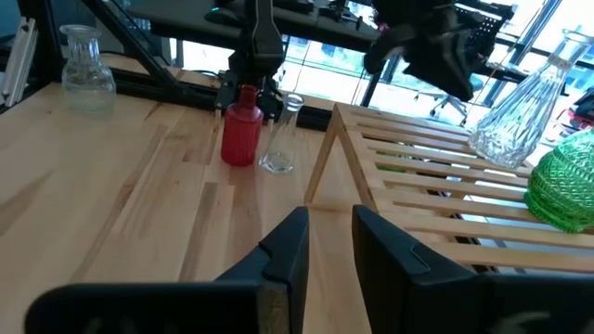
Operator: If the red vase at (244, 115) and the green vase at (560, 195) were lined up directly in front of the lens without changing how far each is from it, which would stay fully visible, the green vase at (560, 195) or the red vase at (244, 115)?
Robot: the green vase
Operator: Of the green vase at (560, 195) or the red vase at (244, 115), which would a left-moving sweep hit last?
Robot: the red vase
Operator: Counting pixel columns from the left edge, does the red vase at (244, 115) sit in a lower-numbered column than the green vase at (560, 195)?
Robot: yes
